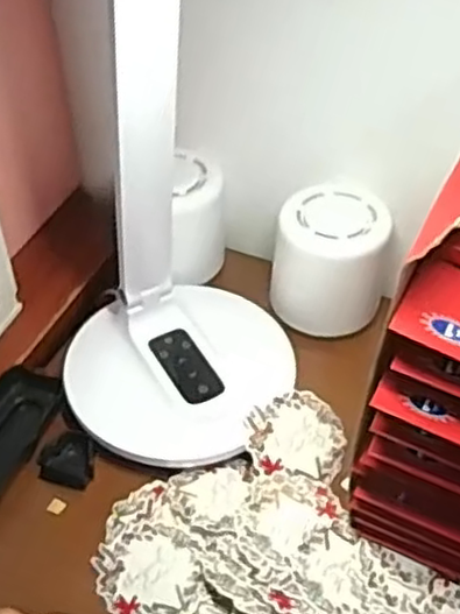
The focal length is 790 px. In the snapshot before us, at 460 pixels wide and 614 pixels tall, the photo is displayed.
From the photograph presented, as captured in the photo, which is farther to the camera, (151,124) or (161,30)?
(151,124)

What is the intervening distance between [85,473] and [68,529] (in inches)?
1.68

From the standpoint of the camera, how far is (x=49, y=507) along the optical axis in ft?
1.697

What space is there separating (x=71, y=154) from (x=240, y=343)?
258 mm

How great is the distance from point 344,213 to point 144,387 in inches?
7.73

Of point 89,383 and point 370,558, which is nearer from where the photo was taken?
point 370,558

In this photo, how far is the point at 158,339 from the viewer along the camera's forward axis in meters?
0.584

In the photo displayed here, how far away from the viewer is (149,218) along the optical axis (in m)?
0.529

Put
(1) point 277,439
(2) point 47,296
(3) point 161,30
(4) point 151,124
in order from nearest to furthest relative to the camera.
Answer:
(3) point 161,30, (4) point 151,124, (1) point 277,439, (2) point 47,296

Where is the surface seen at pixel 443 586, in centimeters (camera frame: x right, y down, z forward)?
(12.6, 16.6, 46.8)

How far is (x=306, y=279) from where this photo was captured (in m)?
0.596

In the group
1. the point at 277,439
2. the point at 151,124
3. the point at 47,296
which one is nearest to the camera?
the point at 151,124

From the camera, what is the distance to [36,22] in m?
0.631

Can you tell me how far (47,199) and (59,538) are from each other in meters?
0.325

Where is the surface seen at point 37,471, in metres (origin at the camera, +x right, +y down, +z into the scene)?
(-0.134, 0.114, 0.534)

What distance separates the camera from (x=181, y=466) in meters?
0.534

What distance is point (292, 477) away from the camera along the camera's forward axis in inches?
20.84

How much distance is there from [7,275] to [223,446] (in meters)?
0.217

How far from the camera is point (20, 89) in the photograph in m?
0.640

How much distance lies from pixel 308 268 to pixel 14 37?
0.288 metres

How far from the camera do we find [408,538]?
484 mm

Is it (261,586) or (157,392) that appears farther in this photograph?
(157,392)

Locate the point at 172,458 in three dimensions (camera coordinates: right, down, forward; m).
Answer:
(-0.039, 0.103, 0.528)
